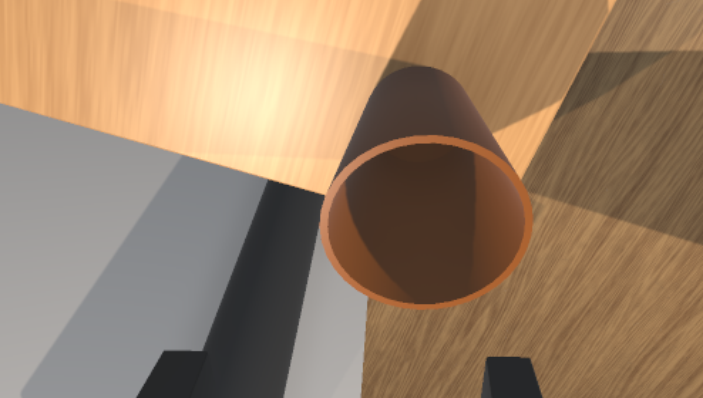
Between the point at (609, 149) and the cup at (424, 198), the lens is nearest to the cup at (424, 198).
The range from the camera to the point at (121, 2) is 28.2 centimetres.
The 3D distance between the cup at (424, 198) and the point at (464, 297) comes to 7.0 centimetres.
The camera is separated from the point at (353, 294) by 76.5 centimetres.
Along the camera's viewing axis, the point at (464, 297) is 22.9 centimetres out.
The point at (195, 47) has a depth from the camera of 29.0 centimetres.
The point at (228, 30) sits 28.4 centimetres from the camera.
